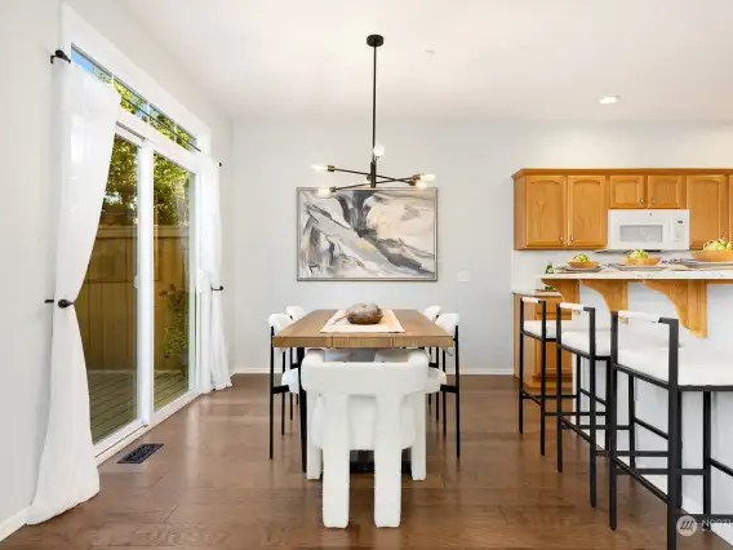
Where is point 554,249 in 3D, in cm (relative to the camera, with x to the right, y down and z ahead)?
(199, -27, 541)

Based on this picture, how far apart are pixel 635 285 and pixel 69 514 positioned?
325 cm

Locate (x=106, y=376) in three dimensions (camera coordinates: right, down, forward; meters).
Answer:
(-1.63, 0.64, 3.20)

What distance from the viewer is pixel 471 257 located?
558 cm

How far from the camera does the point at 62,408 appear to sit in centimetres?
236

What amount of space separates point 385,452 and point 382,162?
395 centimetres

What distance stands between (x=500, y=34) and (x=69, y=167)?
2862 millimetres

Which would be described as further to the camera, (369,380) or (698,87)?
(698,87)

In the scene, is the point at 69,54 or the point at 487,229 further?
the point at 487,229

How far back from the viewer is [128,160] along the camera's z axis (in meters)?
3.44

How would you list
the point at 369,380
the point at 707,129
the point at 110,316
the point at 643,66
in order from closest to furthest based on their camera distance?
the point at 369,380, the point at 110,316, the point at 643,66, the point at 707,129

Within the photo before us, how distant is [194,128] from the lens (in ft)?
14.8

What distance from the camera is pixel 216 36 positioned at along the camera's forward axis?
361 centimetres

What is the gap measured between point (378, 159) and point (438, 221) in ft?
3.07

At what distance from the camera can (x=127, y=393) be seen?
347 centimetres

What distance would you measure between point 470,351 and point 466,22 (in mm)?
3363

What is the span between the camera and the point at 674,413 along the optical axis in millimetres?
1802

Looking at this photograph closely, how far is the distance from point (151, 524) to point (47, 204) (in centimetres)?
155

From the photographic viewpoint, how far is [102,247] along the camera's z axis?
122 inches

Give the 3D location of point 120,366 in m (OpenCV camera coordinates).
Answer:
(-1.64, 0.61, 3.40)

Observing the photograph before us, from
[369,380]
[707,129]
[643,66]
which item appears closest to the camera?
[369,380]

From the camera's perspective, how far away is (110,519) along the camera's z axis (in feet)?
7.56

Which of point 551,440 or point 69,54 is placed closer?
point 69,54
